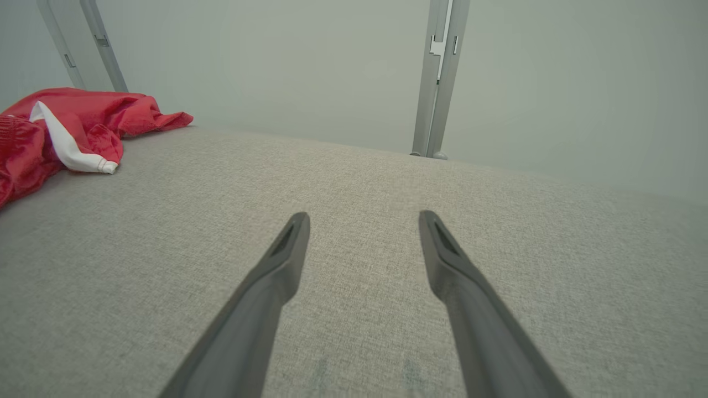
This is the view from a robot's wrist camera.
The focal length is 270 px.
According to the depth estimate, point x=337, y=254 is 8.4 inches from the camera.
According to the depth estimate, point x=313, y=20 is 24.4 inches from the camera.
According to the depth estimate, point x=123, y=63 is 33.6 inches from the camera.
